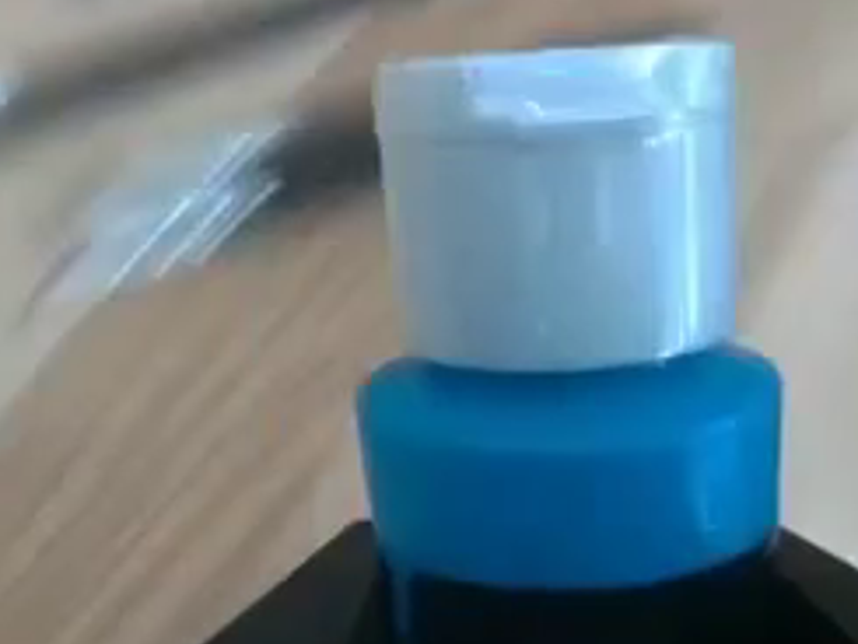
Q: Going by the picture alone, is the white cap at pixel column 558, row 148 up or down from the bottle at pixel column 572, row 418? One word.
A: up
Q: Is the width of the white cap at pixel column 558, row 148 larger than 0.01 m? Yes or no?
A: yes
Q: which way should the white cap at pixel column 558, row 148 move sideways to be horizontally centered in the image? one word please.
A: left
